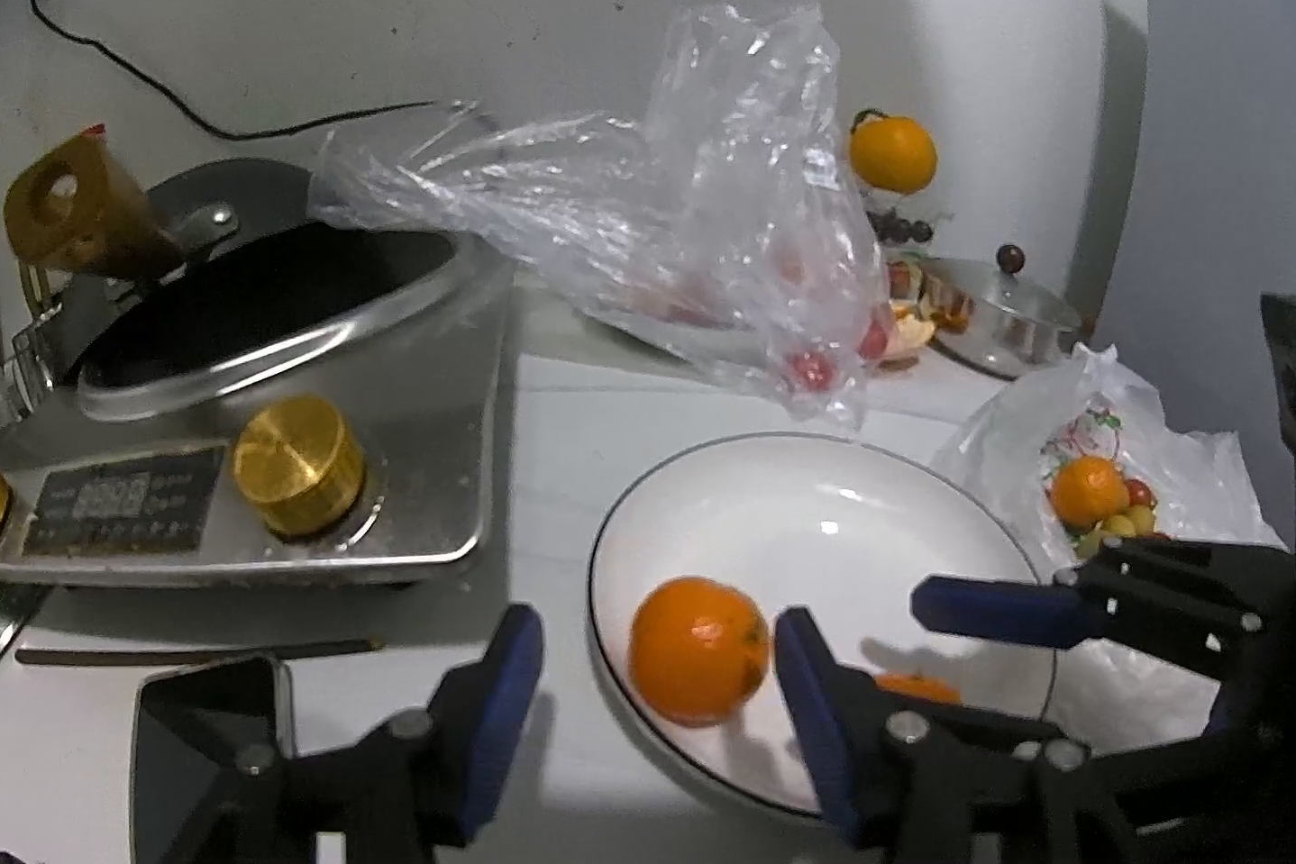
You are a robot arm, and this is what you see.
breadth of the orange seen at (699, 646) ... 4.1 cm
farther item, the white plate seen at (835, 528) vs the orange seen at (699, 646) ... the white plate
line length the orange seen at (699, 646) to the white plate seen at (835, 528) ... 12.1 cm
